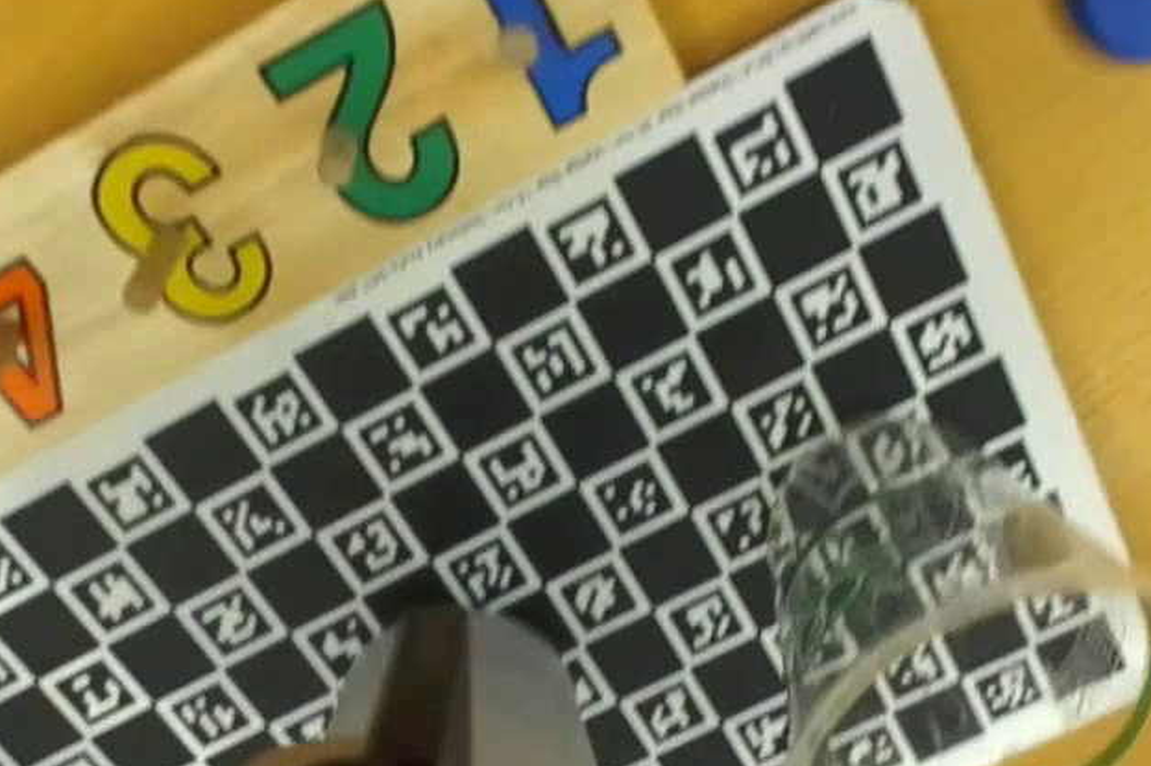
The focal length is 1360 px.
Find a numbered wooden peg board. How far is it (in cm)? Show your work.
Position in the image: (364, 72)
Opposite edges: (116, 105), (252, 329)
Size in pixels = √((252 − 116)² + (329 − 105)²) = 262 px
Real size ≈ 5.3 cm
Distance = focal length × real size ÷ size in pixels = 1360 × 5.3 ÷ 262 = 27.5 cm
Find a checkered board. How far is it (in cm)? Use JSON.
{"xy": [505, 432], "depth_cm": 31.3}
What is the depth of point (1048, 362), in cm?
31.5
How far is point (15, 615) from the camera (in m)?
0.324
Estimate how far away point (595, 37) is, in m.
0.271
